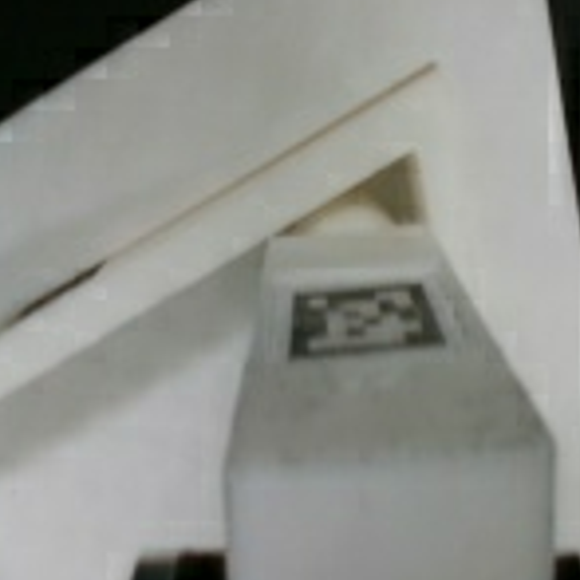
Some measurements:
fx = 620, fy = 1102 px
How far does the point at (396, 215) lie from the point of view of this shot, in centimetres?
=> 12.6 centimetres
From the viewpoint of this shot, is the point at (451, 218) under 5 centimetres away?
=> nope
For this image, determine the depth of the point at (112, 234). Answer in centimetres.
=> 12.4 centimetres
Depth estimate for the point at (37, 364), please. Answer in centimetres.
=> 13.0 centimetres
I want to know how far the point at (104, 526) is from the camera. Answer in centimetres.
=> 16.3 centimetres
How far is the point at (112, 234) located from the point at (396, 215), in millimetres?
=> 56 millimetres
